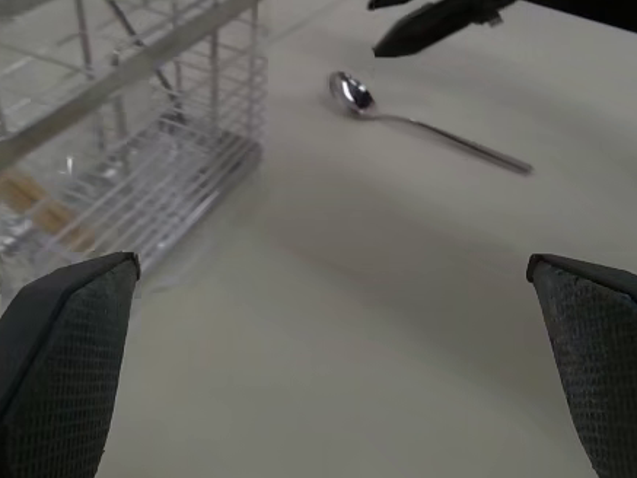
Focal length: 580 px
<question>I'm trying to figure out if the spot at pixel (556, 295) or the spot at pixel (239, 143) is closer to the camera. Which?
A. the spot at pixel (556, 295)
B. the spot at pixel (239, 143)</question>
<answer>A</answer>
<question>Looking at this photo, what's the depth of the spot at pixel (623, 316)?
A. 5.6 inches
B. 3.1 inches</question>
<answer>B</answer>
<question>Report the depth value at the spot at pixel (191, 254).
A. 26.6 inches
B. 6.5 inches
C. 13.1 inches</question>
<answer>C</answer>
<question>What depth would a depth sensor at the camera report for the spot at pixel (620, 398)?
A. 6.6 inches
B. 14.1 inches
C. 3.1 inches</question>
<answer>C</answer>
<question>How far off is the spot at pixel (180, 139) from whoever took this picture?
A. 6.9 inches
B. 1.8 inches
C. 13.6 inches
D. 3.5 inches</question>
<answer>C</answer>
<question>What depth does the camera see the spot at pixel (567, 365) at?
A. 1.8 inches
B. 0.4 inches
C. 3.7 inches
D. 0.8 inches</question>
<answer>C</answer>
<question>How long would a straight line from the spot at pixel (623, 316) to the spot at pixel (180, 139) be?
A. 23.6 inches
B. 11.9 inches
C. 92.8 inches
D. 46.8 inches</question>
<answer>B</answer>
